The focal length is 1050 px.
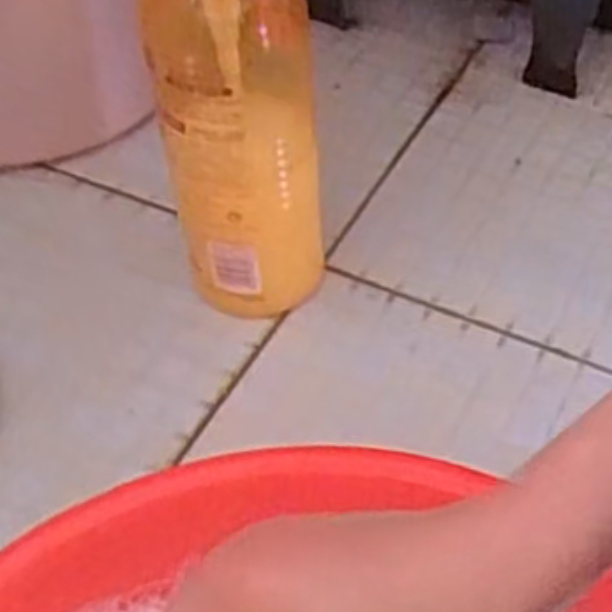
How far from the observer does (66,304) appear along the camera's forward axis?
2.130 feet

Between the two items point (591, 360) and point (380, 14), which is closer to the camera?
point (591, 360)

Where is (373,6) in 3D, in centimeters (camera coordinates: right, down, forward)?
(5.4, -22.7, 84.0)

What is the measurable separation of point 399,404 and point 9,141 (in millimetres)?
301

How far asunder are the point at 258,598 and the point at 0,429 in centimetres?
33.8

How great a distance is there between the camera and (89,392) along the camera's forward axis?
60.5 cm

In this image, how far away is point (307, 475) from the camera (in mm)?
435

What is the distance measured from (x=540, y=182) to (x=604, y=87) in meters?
0.114

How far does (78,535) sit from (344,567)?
0.573 ft

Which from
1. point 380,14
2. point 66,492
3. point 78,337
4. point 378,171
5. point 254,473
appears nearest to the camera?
point 254,473

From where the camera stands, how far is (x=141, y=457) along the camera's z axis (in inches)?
22.58

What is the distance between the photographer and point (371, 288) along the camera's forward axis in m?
0.648

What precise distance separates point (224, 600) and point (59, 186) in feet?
1.581

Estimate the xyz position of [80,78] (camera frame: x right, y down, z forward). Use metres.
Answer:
(-0.134, -0.135, 0.686)

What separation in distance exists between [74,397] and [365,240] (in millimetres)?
199

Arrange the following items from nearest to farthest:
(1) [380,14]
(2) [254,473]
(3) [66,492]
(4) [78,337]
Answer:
(2) [254,473]
(3) [66,492]
(4) [78,337]
(1) [380,14]

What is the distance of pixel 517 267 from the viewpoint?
653 mm

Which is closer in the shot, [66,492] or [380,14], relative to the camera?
[66,492]

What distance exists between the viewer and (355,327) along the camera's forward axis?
24.82 inches

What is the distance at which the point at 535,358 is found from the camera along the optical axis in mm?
609

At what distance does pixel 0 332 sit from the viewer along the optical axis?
24.82 inches

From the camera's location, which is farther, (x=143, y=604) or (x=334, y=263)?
(x=334, y=263)

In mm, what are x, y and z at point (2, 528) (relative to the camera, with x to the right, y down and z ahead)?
(-152, 113, 547)
